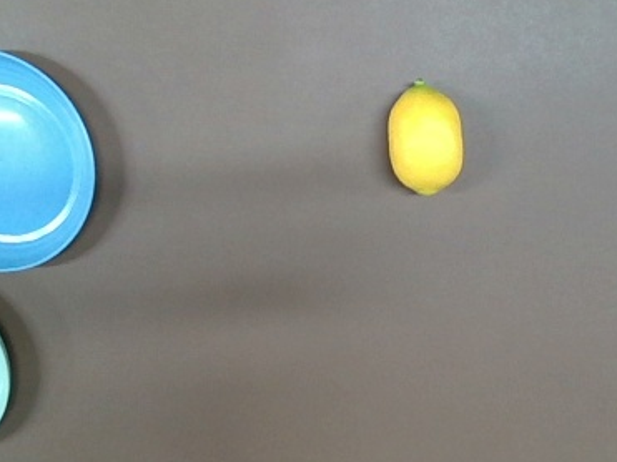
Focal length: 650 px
Operator: From the viewpoint of this shot, is the point at <594, 291> under 900 millimeters away?
Robot: Yes.
Operator: From the viewpoint of this shot, is the point at <70, 461> under 2000 millimeters away?
Robot: Yes.
Operator: From the viewpoint of this shot, is the point at <20, 213> under 900 millimeters away?
Robot: Yes.
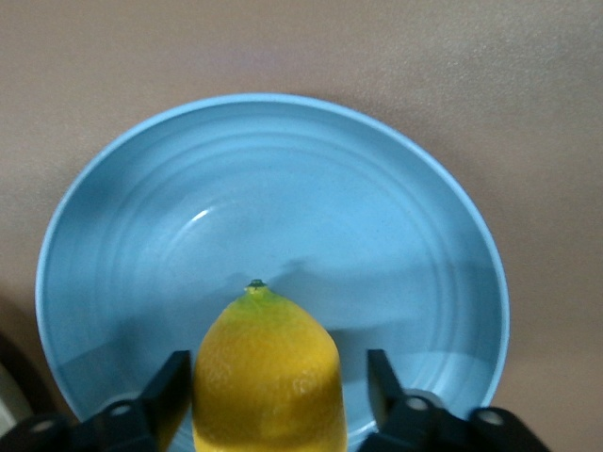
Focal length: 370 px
Operator: From the viewpoint of this shot, is the point at <386, 170> under 200 millimeters away?
Robot: Yes.
Operator: From the viewpoint of this shot, is the point at <105, 431> under 50 millimeters away?
Robot: No.
Operator: From the viewpoint of this shot, is the point at <158, 357> under 340 millimeters away?
Robot: Yes.
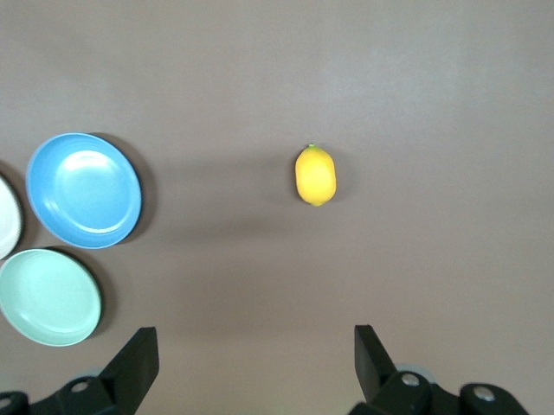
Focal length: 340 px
Operator: From the viewpoint of this shot, is the point at <126, 127> under 990 millimeters away?
Robot: Yes.
Operator: From the viewpoint of this shot, is the point at <344, 136> under 200 millimeters away?
Robot: No.
Operator: From the viewpoint of this shot, is the point at <247, 330> under 300 millimeters away?
Robot: No.
